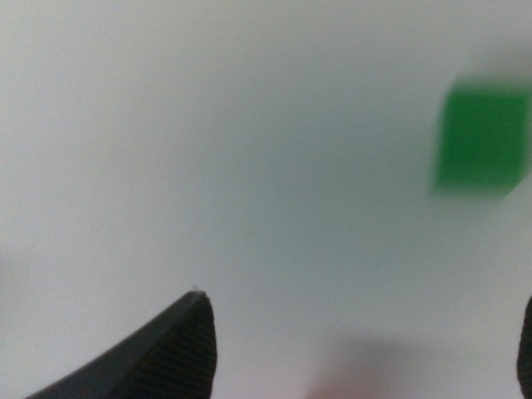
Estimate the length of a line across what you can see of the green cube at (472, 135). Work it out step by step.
Actual span ≈ 4.9 cm
Opposite edges: (440, 133), (529, 141)
Span in pixels = √((529 - 440)² + (141 - 133)²) = 89 px
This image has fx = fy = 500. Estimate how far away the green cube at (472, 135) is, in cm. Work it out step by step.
Distance from the camera = focal length × actual span / span in pixels = 500 × 4.9 / 89 = 27.5 cm
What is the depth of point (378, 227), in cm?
33.0
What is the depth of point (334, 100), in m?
0.34
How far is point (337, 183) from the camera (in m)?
0.34
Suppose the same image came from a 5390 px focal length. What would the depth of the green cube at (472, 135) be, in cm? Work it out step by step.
Distance from the camera = focal length × actual span / span in pixels = 5390 × 4.9 / 89 = 296.8 cm
